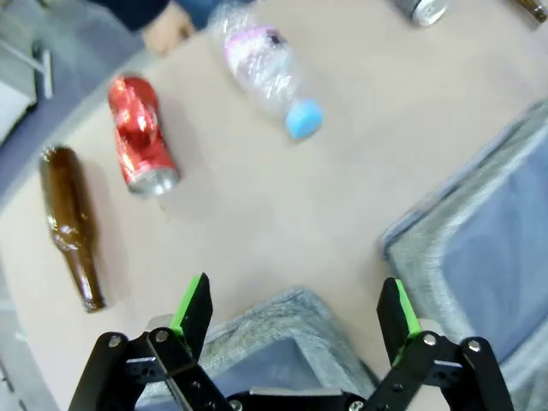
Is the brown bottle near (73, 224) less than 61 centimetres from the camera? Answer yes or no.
Yes.
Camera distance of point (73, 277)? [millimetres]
290 millimetres.
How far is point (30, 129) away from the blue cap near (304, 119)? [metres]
1.854 metres.
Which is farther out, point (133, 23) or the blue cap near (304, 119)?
Point (133, 23).
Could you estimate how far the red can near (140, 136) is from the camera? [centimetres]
27.9 centimetres.
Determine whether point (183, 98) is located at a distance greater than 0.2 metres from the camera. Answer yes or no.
Yes.
